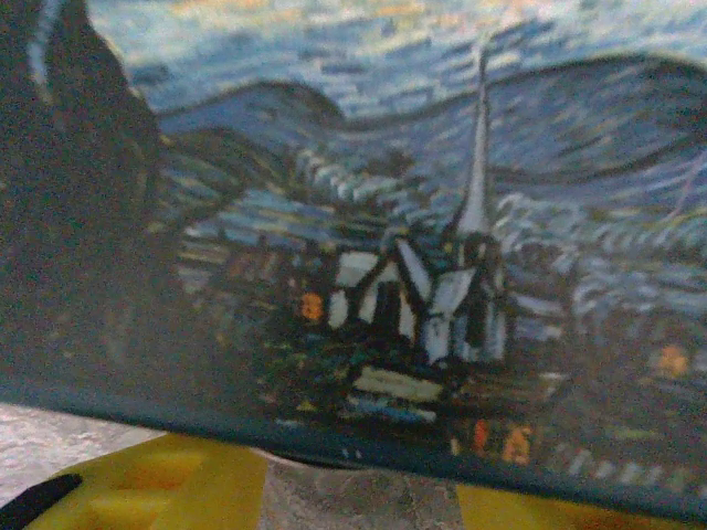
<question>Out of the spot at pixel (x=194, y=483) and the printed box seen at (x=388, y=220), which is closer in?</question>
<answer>printed box seen at (x=388, y=220)</answer>
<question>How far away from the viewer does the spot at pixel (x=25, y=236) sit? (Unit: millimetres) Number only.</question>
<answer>47</answer>
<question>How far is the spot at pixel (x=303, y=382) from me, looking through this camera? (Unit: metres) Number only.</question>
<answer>0.042</answer>
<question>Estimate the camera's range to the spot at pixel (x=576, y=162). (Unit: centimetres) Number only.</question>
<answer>4.3</answer>
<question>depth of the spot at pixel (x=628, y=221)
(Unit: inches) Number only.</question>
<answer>1.7</answer>
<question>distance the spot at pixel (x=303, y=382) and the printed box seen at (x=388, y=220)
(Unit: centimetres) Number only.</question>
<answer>1.8</answer>
